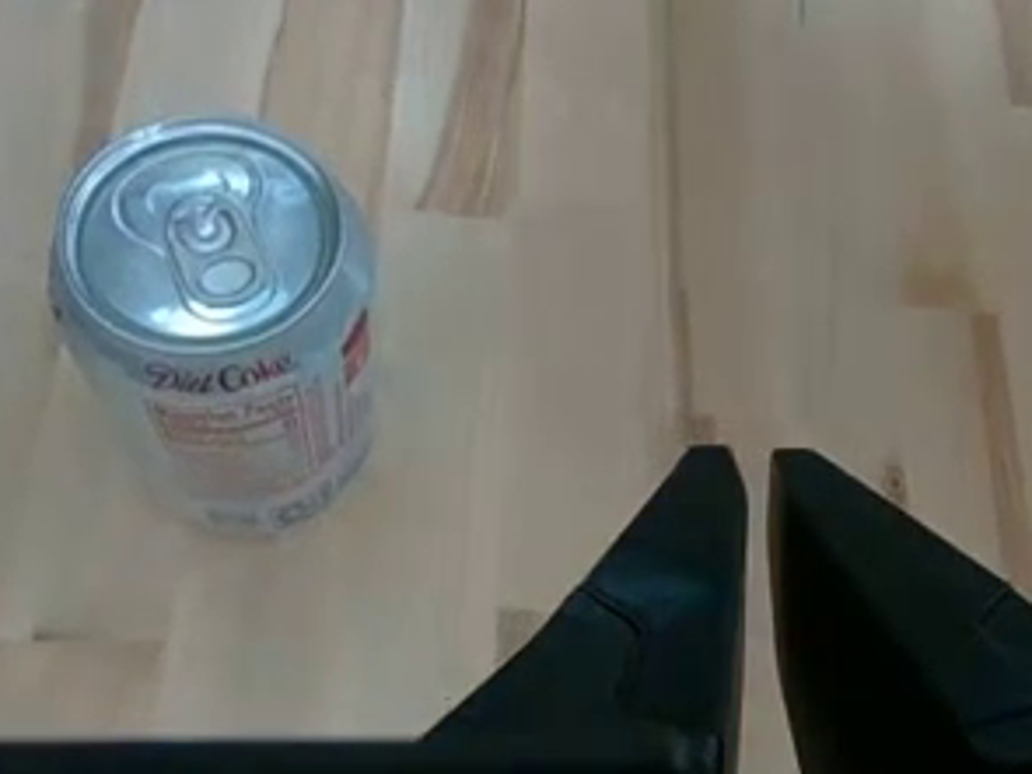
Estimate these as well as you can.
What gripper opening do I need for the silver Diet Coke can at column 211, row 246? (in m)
0.057m
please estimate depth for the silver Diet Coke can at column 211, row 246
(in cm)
The silver Diet Coke can at column 211, row 246 sits about 22.4cm away.
